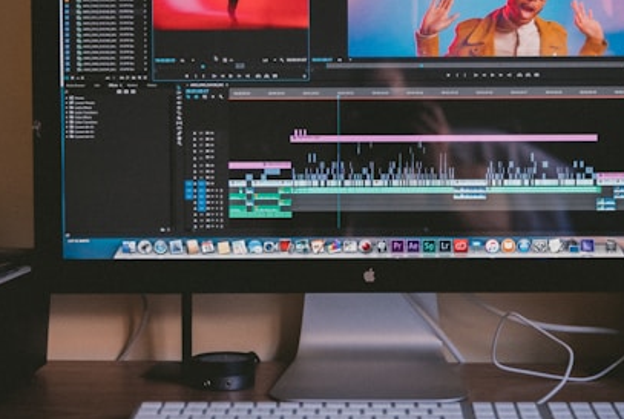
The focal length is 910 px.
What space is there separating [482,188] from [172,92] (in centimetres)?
37

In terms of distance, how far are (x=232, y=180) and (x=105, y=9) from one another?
24 cm

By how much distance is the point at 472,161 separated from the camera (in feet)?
3.32

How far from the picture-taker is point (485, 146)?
1.01 metres

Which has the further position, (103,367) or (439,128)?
(103,367)

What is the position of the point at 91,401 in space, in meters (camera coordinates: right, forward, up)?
(-0.24, 1.04, -0.21)

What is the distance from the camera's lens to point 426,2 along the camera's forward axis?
1012mm

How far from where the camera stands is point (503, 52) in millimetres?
1006

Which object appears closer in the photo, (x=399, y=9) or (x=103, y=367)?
(x=399, y=9)

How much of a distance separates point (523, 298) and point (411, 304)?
0.17 m

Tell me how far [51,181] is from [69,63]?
0.44 ft

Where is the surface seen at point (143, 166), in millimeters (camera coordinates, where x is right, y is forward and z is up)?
(-190, 1039, 49)

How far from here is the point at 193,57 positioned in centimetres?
103

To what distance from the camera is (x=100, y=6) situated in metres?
1.03

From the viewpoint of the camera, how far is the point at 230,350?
1243mm

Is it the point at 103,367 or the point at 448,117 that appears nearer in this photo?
the point at 448,117

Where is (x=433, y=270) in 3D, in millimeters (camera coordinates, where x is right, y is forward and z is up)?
(136, 1012, -69)

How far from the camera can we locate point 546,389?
3.44 ft

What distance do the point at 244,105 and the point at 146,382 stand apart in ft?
1.17

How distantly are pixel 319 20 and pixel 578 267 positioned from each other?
15.8 inches

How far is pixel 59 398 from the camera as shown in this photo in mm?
1054
